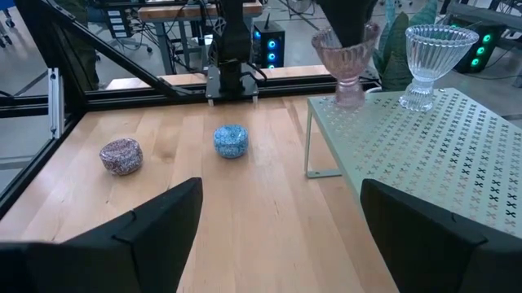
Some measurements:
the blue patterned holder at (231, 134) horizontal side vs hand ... left
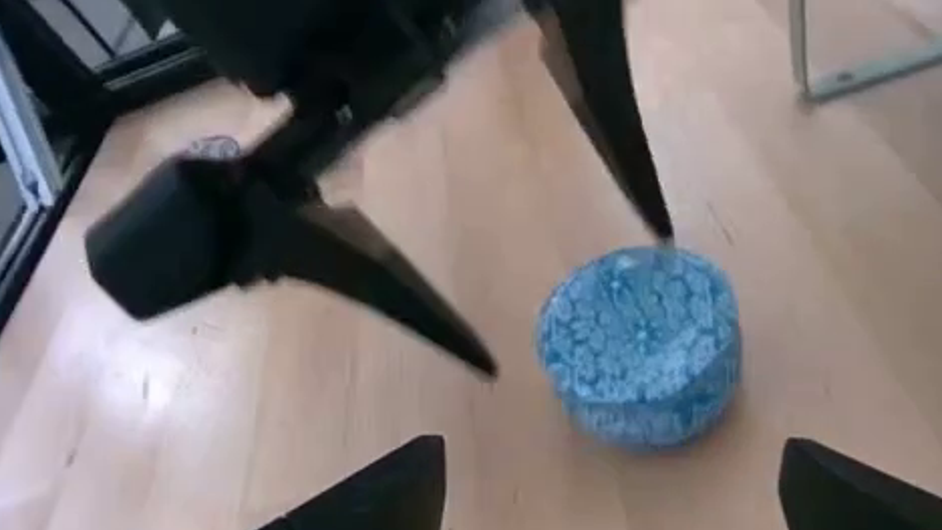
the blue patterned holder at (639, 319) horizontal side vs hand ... right
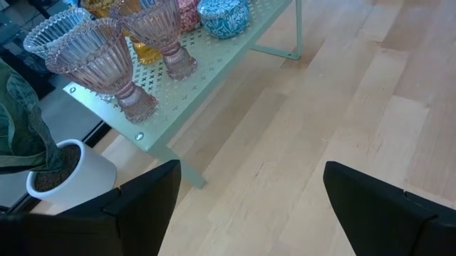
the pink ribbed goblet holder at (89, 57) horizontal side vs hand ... left
